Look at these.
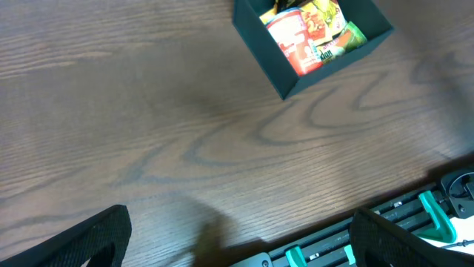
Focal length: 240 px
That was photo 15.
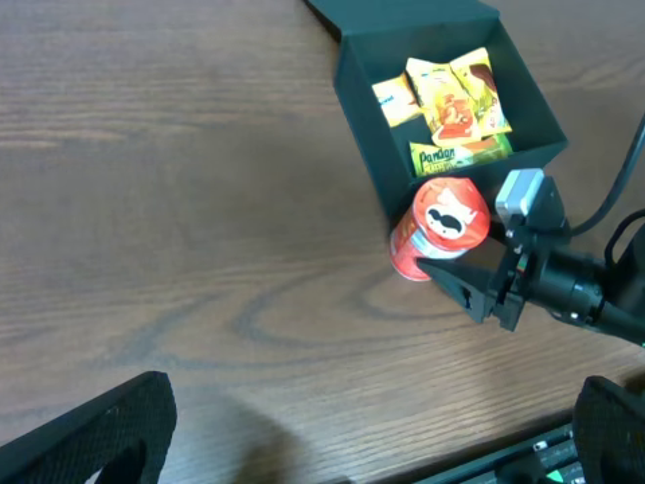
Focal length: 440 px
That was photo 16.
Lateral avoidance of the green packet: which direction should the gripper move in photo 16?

left

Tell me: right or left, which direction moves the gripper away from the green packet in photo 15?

left

